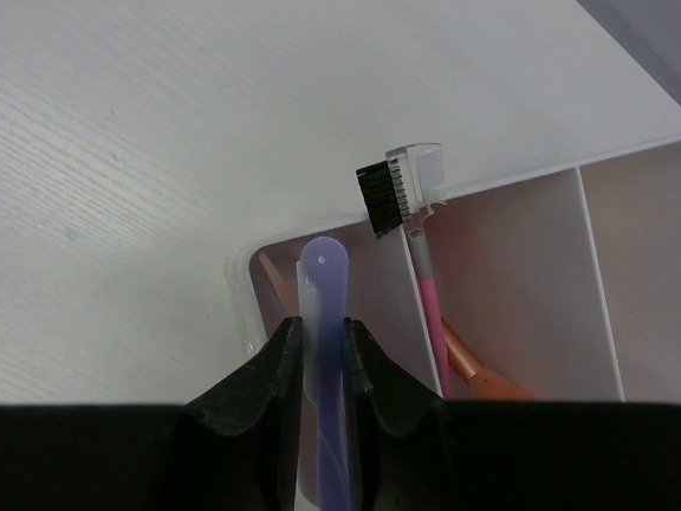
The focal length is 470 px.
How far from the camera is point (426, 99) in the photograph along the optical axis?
25.0cm

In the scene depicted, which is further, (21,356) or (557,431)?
(21,356)

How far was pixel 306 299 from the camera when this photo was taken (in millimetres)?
146

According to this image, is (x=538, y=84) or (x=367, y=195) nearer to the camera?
(x=367, y=195)

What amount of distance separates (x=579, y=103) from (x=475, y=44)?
7.8cm

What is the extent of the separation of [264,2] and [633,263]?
196mm

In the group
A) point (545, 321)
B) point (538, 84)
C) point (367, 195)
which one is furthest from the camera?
point (538, 84)

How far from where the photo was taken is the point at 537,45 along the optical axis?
0.903ft

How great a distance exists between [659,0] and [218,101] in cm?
29.4

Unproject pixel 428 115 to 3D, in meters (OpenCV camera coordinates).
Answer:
(0.047, -0.074, 0.251)

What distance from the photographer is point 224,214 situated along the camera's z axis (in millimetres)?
214

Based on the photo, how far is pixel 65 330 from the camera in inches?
7.53

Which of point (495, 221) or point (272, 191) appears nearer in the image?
point (495, 221)

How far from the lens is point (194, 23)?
0.687 feet

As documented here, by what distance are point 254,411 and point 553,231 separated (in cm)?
11.8

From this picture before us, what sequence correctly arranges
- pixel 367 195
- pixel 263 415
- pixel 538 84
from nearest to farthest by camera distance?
pixel 263 415
pixel 367 195
pixel 538 84

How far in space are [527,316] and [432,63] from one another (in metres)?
0.148

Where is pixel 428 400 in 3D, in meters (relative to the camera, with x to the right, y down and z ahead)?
(0.015, 0.026, 0.082)

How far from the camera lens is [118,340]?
0.199 metres

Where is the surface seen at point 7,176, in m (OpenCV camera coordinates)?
(-0.136, -0.032, 0.184)

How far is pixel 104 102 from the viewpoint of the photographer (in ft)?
0.645

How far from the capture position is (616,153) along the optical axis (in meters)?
0.138

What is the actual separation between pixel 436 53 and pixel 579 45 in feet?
0.330
